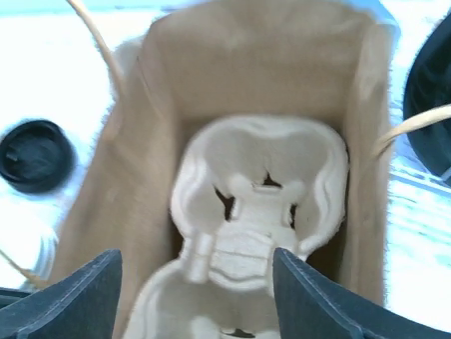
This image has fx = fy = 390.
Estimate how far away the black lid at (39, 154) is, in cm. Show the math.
Physical size ≈ 8.6 cm
Edge pixels: (5, 178), (65, 137)
Size in pixels = sqrt((65 - 5)^2 + (178 - 137)^2) = 73 px
Distance from the camera = focal length * physical size / size in pixels = 390 * 8.6 / 73 = 45.9 cm
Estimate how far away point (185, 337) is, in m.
0.23
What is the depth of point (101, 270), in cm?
11.7
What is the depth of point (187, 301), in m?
0.23
